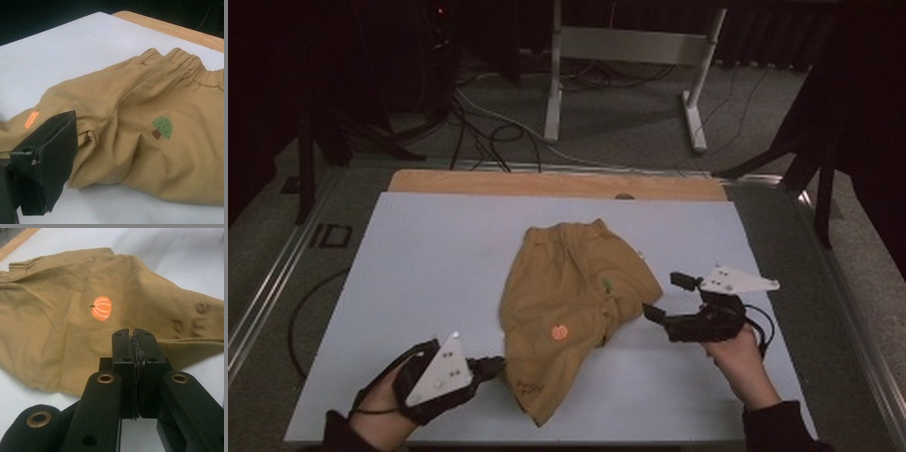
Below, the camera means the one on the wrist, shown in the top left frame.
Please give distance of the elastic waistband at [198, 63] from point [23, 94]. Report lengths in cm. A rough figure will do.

30 cm.

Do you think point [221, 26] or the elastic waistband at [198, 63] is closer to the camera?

The elastic waistband at [198, 63].

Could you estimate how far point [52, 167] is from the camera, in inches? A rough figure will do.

3 in.

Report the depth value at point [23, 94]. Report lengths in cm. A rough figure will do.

37 cm.

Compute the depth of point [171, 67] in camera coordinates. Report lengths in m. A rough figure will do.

0.30 m.

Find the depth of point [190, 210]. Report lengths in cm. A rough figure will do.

18 cm.

